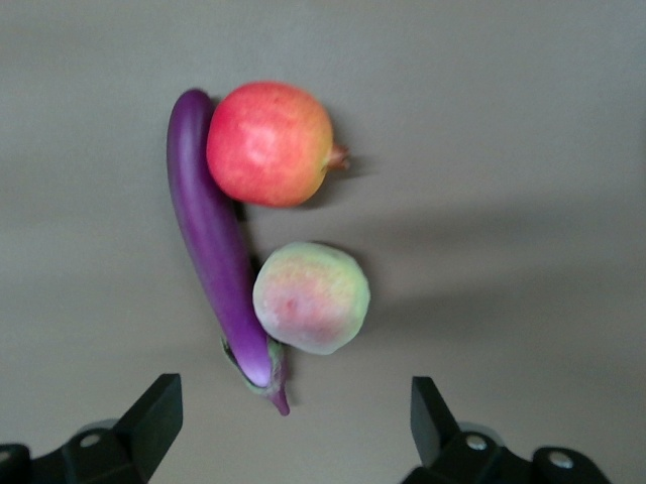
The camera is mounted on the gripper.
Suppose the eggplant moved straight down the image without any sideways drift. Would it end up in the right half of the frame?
no
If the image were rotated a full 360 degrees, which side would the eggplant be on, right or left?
left
